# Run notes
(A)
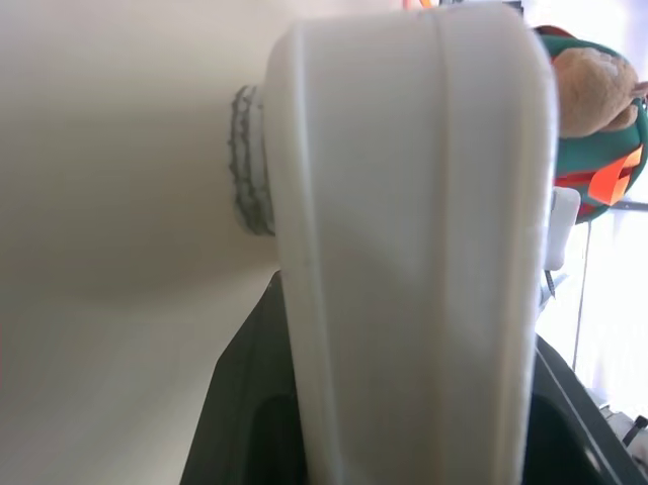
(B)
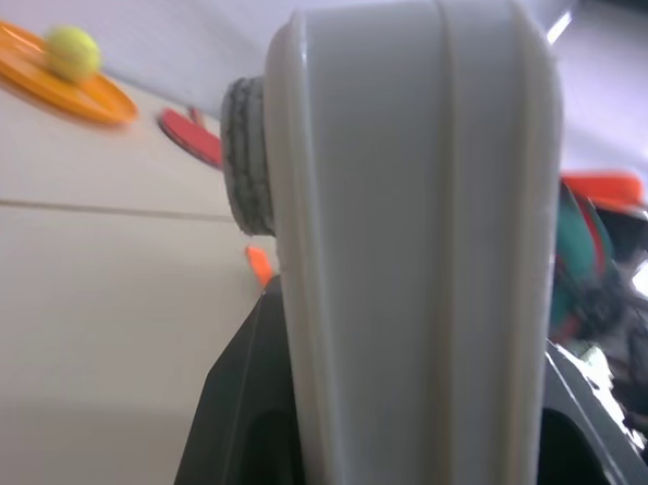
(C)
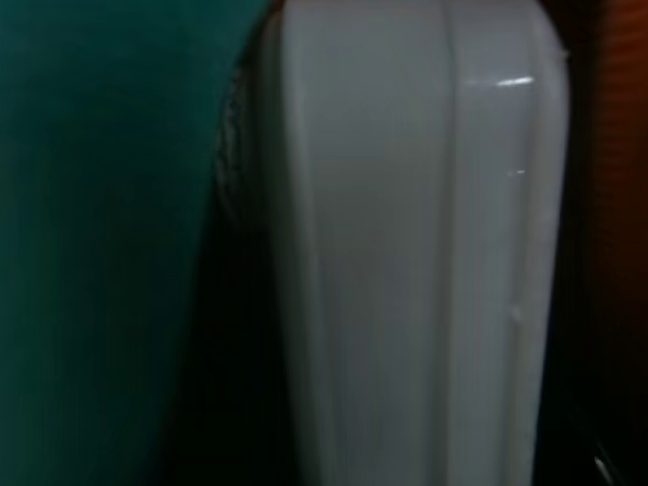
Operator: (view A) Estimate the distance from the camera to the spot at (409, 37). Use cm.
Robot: 5.5
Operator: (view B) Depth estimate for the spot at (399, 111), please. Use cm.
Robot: 5.7
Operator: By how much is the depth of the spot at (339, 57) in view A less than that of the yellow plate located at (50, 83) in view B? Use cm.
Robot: 36.8
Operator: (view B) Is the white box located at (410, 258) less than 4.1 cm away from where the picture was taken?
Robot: nope
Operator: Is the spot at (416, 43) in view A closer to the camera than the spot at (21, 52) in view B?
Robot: yep
